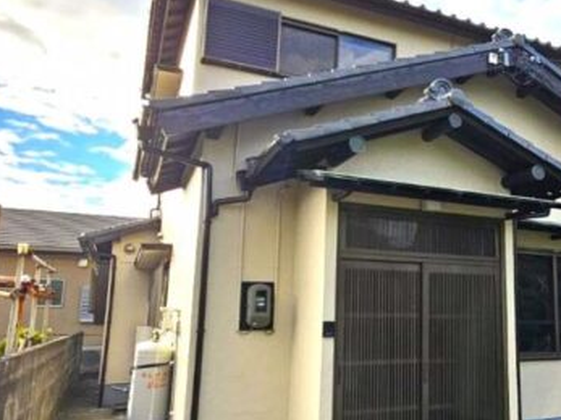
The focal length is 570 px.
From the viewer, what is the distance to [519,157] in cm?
556

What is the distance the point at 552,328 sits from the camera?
670 cm

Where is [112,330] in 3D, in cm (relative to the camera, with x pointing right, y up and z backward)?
(-291, -224, -1169)

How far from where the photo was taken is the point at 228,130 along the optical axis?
20.3 ft

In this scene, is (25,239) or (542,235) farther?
(25,239)

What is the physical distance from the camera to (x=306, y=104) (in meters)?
5.86

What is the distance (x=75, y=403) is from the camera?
12296 millimetres

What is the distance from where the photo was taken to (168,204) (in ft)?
33.9

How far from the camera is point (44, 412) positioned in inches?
351

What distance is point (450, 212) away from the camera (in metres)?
5.48

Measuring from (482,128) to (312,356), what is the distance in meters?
2.76

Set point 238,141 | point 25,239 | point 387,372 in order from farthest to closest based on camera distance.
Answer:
point 25,239 → point 238,141 → point 387,372

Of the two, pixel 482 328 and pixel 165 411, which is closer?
pixel 482 328

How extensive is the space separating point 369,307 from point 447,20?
15.6 ft

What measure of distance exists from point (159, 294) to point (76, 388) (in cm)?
491

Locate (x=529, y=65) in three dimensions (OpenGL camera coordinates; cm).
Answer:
(312, 184, -668)

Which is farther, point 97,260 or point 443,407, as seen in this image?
point 97,260

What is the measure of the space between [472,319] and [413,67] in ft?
9.38

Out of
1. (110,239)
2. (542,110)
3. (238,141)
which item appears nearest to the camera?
(238,141)

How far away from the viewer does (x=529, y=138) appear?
284 inches

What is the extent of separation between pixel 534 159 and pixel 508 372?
2.19 metres

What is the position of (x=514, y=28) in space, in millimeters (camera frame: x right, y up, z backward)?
(3290, 2579, -7529)

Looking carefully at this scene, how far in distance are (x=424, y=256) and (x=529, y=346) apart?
8.01 ft
